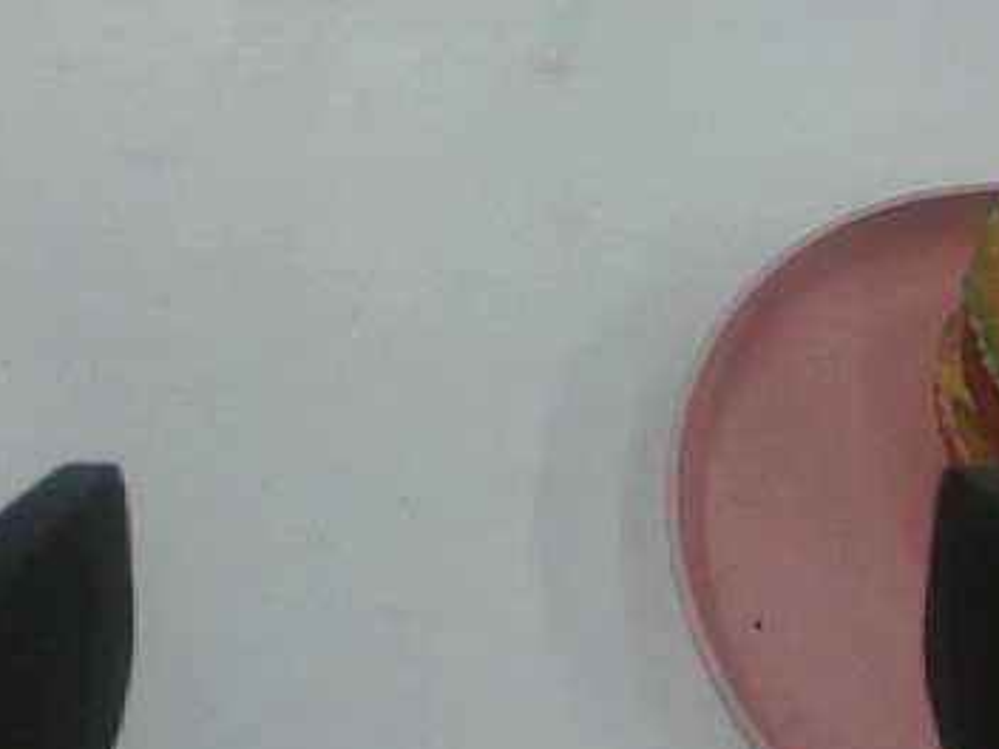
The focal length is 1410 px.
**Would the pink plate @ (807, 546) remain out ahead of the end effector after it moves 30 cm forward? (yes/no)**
no

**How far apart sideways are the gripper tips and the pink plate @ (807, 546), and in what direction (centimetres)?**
right by 7.7

